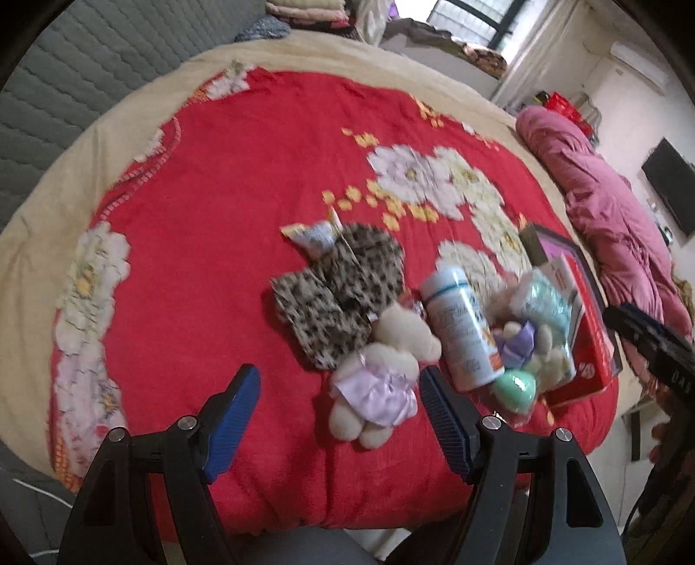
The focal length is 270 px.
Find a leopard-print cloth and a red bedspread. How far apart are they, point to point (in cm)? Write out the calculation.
Leopard-print cloth: pixel (329, 300), depth ≈ 18.0 cm
Red bedspread: pixel (167, 300), depth ≈ 17.5 cm
Gap in the image plane ≈ 12.5 cm
Depth gap = 18.0 - 17.5 = 0.5 cm
Total distance = √(gap in the image plane² + depth gap²) = √(12.5² + 0.5²) = 12.5 cm
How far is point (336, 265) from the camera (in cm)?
18.7
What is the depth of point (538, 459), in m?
0.057
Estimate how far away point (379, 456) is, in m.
0.170
